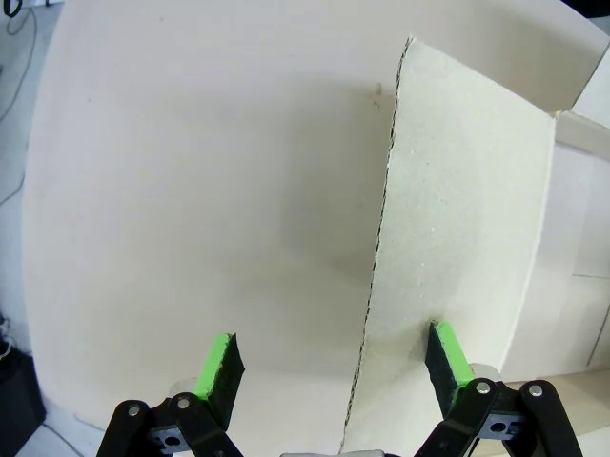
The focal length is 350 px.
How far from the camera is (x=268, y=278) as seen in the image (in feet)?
0.939

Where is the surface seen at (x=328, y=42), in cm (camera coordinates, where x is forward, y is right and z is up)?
(24.4, 1.9, 15.1)

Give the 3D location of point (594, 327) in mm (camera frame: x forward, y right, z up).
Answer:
(292, 340, -111)

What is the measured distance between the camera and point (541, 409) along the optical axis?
0.243ft

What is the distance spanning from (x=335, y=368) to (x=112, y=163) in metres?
0.275

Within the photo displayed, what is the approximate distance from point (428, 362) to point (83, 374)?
14.75 inches

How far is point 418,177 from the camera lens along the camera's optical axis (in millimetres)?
127

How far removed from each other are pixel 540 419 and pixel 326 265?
219 millimetres

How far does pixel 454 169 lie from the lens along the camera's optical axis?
0.129 meters

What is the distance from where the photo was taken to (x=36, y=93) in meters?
0.253

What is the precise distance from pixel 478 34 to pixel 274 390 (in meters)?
0.379

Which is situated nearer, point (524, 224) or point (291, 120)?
point (524, 224)

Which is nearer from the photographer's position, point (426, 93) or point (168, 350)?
point (426, 93)

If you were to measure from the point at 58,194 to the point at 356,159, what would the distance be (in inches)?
11.03

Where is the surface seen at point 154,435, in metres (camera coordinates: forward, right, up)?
(0.086, -0.046, -0.062)

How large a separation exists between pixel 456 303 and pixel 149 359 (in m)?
0.295

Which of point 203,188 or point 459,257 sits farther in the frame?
point 203,188

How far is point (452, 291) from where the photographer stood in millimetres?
140

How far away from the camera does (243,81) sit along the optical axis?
0.829 feet

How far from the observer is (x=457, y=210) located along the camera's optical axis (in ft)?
0.434

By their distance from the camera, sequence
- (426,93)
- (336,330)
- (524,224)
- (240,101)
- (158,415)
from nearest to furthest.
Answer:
(158,415)
(426,93)
(524,224)
(240,101)
(336,330)

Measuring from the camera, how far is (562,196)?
26.2 centimetres

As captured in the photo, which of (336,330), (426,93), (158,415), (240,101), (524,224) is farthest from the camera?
(336,330)
